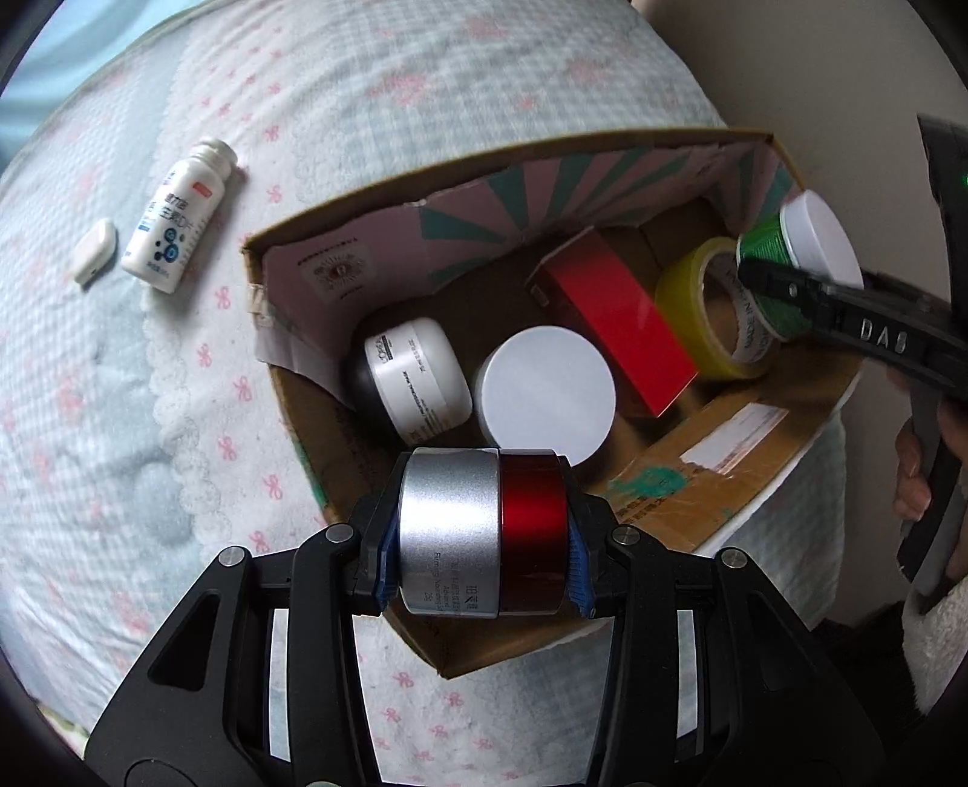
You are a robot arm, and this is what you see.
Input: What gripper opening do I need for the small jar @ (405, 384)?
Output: 0.049 m
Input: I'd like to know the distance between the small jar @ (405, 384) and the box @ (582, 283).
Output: 0.103 m
